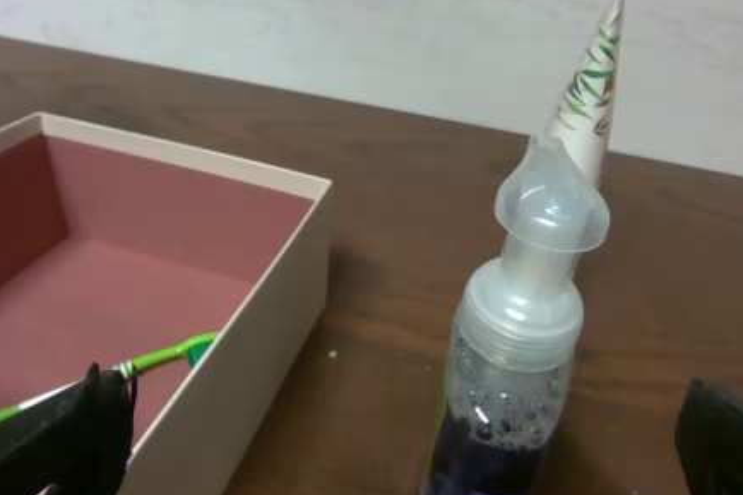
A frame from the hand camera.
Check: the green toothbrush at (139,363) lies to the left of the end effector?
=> yes
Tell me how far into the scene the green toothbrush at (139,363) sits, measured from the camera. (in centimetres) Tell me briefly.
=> Roughly 29.5cm.
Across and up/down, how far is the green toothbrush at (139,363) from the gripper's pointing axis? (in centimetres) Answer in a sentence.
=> Move 14.1cm left and 12.3cm down.
